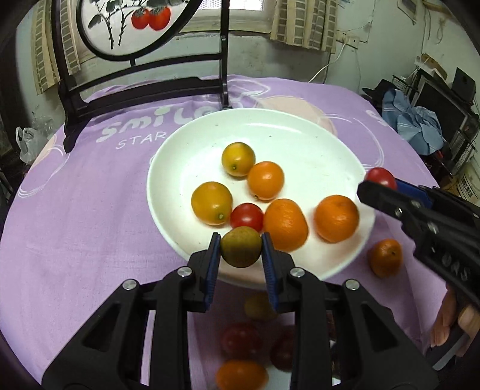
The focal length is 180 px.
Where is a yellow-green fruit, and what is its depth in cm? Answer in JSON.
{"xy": [241, 250], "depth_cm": 10.7}
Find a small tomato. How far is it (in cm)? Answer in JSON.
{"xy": [246, 215], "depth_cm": 14.9}
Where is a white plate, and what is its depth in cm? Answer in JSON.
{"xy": [315, 144], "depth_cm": 25.4}
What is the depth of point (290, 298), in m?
0.065
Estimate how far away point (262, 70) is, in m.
0.825
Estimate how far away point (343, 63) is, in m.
0.777
